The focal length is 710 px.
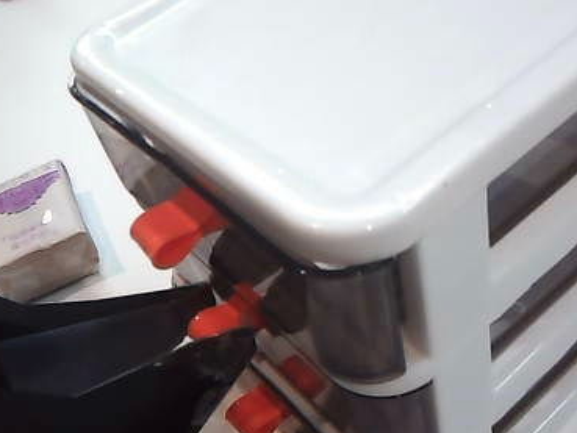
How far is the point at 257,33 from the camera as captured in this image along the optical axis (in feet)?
0.637

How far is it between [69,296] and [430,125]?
258 millimetres

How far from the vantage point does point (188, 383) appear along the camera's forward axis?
19.6 cm

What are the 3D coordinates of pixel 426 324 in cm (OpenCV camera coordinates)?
(3.0, 2.4, 16.1)

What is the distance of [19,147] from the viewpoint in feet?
1.525

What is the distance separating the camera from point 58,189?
37.1 cm

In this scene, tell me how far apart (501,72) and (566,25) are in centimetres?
2.2

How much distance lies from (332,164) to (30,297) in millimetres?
256

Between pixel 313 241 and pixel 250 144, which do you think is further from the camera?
pixel 250 144

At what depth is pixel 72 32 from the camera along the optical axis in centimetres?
56.8

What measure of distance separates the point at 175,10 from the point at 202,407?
117 millimetres

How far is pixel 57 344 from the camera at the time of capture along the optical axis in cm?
20.9

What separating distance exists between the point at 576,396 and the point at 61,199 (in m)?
0.253

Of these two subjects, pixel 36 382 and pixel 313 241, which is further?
pixel 36 382

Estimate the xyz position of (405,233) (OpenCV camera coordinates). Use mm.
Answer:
(22, 3, 138)

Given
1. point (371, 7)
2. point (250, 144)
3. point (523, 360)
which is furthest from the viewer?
point (523, 360)

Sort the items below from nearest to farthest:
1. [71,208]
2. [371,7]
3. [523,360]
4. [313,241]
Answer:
[313,241] → [371,7] → [523,360] → [71,208]

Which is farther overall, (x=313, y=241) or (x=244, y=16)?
(x=244, y=16)

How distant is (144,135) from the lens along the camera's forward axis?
0.186 meters

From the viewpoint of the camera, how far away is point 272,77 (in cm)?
17.8

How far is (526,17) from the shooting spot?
0.566ft

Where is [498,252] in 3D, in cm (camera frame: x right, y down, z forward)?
(5.1, 0.9, 17.8)

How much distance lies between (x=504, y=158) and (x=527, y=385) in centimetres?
10.5
